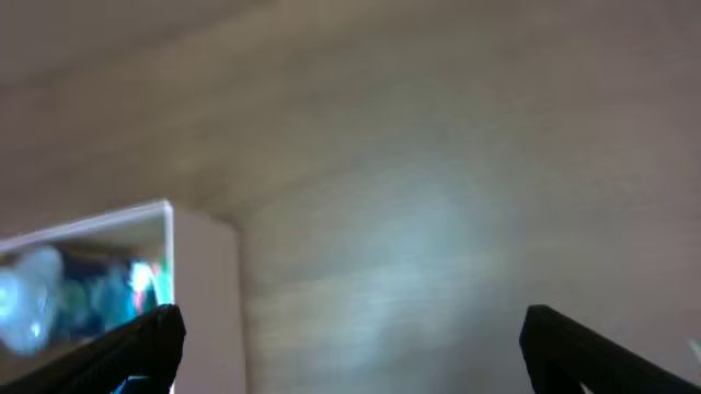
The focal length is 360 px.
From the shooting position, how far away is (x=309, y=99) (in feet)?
1.31

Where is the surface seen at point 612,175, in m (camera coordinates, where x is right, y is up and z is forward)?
(0.232, 0.017, 0.308)

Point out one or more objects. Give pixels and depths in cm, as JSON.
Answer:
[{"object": "container", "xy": [203, 286], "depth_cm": 29.5}]

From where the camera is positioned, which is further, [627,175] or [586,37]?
[586,37]

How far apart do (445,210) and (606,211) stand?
0.13 m

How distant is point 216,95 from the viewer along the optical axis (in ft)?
1.42

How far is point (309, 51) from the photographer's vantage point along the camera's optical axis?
42.0cm

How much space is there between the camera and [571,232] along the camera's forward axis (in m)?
0.30

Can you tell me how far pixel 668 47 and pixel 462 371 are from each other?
0.35 meters

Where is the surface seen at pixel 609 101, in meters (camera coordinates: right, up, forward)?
(0.243, 0.087, 0.326)

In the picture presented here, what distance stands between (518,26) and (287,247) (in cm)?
33.1

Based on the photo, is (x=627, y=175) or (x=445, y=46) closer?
(x=627, y=175)

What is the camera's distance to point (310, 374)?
316 mm

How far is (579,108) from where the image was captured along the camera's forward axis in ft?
1.08

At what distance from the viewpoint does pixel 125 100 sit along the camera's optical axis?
1.523 feet

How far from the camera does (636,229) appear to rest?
0.29m

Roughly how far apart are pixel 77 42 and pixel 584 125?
61.9 centimetres

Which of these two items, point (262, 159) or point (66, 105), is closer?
point (262, 159)
